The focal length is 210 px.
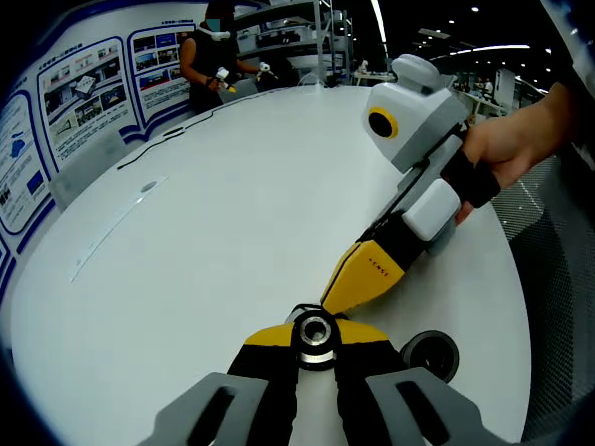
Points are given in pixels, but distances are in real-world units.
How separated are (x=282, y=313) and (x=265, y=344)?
0.219 ft

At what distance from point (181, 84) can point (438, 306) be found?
2.715 metres

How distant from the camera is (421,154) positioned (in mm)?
133

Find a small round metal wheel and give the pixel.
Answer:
(315, 333)

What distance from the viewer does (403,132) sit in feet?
0.424

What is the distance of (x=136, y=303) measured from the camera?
6.30 inches

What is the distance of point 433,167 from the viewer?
0.100 metres

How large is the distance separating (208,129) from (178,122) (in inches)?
74.19

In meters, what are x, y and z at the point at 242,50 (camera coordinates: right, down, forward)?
(-0.742, -2.195, 1.969)

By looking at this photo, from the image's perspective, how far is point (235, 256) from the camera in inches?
7.75

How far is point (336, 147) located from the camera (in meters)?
0.367

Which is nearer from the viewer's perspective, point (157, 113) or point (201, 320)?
point (201, 320)

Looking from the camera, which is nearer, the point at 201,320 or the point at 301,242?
the point at 201,320

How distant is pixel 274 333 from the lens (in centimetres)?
9.4

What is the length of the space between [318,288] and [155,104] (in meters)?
2.436

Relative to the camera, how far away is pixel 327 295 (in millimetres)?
115

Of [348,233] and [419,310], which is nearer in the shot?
[419,310]

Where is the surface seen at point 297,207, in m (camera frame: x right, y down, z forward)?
(0.000, -0.018, 0.244)
